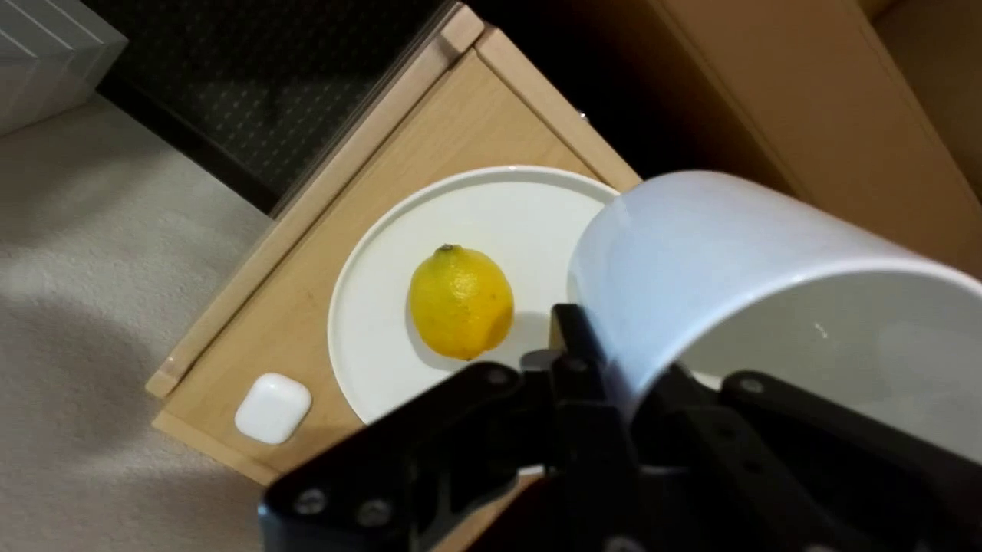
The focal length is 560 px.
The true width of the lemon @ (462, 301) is 2.5 inches.
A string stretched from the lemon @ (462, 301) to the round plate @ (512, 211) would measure 2.9 inches.
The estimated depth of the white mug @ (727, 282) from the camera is 4.7 inches.
